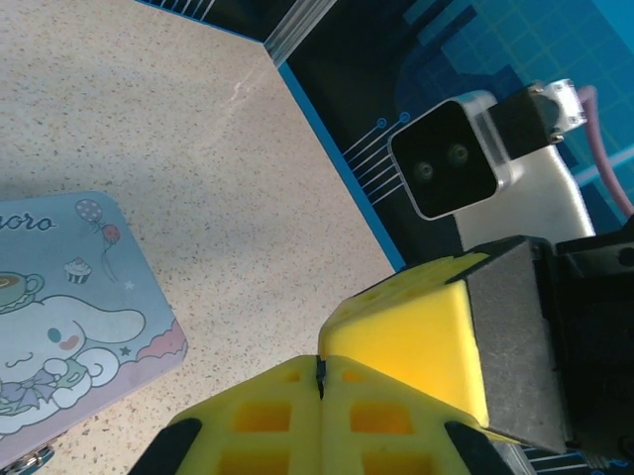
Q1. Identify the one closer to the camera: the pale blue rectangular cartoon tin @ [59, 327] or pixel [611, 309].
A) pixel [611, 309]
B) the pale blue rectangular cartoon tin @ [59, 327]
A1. A) pixel [611, 309]

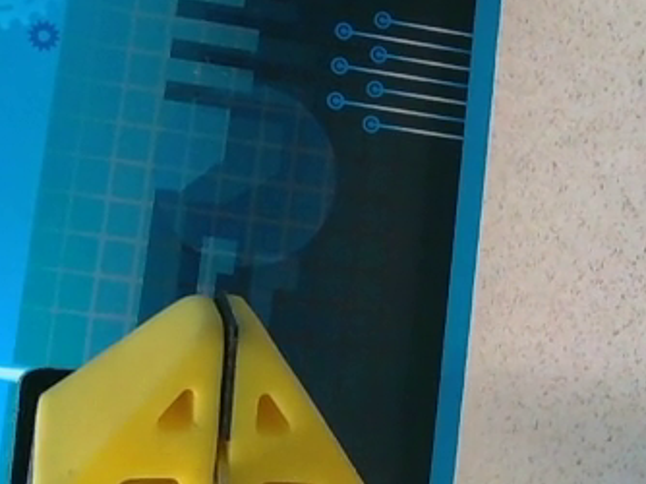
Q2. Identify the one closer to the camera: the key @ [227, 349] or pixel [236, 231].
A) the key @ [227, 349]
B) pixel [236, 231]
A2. A) the key @ [227, 349]

